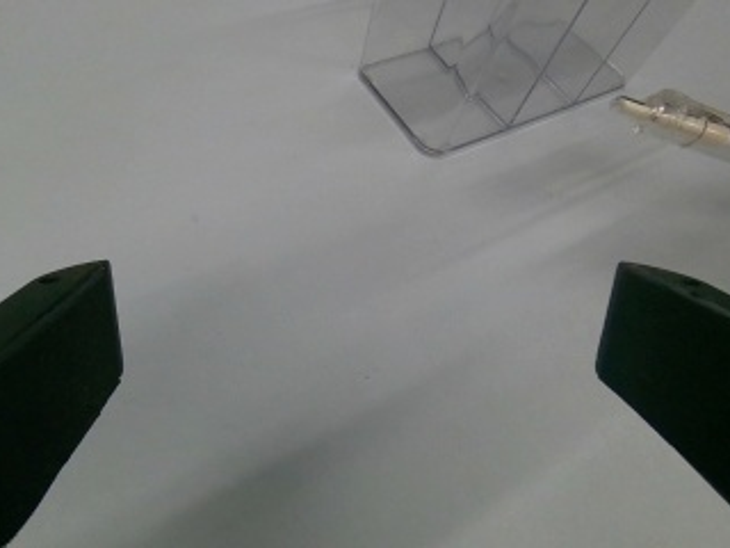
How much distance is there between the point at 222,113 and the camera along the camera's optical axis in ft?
0.64

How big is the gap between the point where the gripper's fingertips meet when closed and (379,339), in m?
0.05

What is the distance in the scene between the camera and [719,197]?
22.4cm

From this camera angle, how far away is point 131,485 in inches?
4.85

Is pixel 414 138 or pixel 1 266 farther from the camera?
pixel 414 138

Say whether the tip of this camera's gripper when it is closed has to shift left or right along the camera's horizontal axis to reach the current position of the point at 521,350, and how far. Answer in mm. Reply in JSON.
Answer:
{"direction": "right", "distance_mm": 50}

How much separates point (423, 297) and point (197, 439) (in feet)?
0.28

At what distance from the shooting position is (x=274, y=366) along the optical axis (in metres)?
0.15

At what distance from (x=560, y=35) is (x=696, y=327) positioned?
14.0 centimetres

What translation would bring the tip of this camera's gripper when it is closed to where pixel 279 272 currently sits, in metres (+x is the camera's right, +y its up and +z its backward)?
(-0.030, 0.007, -0.051)

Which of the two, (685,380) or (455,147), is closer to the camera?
(685,380)

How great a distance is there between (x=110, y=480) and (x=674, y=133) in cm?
19.5

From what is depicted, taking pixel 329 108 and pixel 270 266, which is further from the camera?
pixel 329 108

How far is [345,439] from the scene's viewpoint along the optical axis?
14.1cm

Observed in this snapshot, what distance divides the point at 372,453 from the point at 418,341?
39 millimetres

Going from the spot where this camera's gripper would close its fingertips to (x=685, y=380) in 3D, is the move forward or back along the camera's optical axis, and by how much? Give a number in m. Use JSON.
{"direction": "back", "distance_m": 0.033}

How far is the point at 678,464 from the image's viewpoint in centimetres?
15.7

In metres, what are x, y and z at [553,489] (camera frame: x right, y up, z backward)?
(0.054, -0.062, -0.145)

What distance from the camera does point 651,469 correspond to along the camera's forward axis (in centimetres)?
15.5

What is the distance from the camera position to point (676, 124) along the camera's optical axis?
162 millimetres

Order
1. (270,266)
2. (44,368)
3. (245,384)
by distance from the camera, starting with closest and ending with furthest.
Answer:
(44,368), (245,384), (270,266)

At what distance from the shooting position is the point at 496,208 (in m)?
0.20

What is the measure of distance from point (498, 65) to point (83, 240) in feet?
0.50

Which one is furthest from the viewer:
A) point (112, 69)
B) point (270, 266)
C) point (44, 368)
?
point (112, 69)

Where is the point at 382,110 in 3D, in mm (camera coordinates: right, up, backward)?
(7, 70, -213)

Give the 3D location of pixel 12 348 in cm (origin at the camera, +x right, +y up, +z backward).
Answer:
(-4.6, -1.0, -6.0)

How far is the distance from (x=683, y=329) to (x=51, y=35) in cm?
24.6
